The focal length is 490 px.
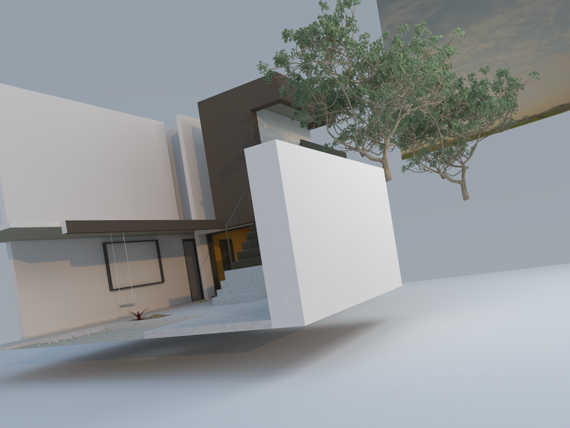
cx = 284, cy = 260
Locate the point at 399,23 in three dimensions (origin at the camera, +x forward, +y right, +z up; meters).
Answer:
(23.34, 5.46, 11.26)

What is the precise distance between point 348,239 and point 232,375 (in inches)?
107

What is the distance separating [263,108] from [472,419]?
11332 millimetres

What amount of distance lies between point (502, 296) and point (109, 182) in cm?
1036

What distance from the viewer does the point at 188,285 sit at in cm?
1564

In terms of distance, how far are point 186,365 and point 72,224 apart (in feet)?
13.2

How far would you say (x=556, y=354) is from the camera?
5.39 meters

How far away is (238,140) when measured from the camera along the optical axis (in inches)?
543

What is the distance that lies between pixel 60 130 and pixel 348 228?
854 cm

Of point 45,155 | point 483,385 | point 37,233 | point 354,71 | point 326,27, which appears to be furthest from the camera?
point 45,155

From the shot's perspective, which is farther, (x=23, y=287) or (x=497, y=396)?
(x=23, y=287)

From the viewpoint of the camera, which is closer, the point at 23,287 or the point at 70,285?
the point at 23,287

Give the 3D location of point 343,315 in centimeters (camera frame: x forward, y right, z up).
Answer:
(1178, 139, -131)

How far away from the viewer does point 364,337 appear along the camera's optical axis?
8262 mm

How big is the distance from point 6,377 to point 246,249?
589 cm

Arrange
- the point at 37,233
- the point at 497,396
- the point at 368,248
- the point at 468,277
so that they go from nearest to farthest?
the point at 497,396 → the point at 368,248 → the point at 37,233 → the point at 468,277

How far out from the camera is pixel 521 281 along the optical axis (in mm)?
12861

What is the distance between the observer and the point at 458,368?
546cm

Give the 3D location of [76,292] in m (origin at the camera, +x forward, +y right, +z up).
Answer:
(12.12, -5.14, -0.80)

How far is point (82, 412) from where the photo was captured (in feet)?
20.3

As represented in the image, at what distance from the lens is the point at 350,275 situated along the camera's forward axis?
25.0ft

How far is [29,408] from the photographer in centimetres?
689

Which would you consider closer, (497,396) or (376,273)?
(497,396)
